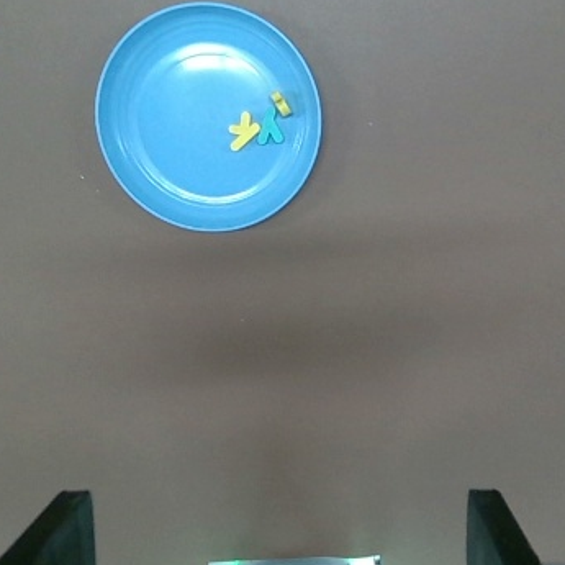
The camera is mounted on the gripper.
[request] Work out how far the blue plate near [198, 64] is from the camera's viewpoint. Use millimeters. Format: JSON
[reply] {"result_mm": 562}
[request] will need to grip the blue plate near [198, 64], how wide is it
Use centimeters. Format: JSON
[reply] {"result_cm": 19.8}
